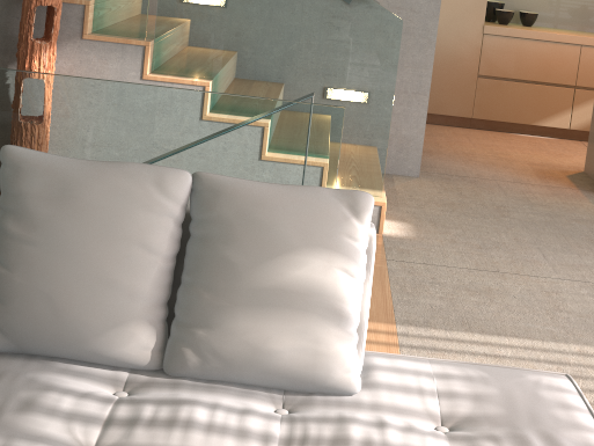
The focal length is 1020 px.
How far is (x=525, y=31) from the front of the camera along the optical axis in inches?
332

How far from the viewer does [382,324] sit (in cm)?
417

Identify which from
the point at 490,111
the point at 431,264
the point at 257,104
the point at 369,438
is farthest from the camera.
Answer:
the point at 490,111

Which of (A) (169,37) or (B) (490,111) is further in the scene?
(B) (490,111)

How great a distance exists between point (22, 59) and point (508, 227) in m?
2.77

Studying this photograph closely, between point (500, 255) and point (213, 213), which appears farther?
point (500, 255)

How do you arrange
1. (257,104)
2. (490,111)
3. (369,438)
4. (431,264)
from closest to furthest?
(369,438)
(257,104)
(431,264)
(490,111)

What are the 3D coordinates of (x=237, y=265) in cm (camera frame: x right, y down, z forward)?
(-14, 10, 255)

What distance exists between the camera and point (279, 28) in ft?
17.0

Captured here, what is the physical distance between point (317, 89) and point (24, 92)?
2.31m

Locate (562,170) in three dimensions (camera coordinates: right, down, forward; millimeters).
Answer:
(1930, -374, 7420)

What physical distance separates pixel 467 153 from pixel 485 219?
1.86m

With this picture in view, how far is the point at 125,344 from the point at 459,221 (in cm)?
346

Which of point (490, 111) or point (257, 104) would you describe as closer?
point (257, 104)

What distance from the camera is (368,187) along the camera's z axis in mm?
5402

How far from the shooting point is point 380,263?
4.91m

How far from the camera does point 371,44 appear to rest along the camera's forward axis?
5196 millimetres

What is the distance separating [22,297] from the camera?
2559 millimetres

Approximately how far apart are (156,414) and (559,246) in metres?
3.58

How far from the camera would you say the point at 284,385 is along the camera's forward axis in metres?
2.59

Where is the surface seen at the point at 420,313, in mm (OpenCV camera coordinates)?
(514, 367, 4333)

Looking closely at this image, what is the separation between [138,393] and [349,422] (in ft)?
1.67

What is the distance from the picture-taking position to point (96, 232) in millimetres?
2548
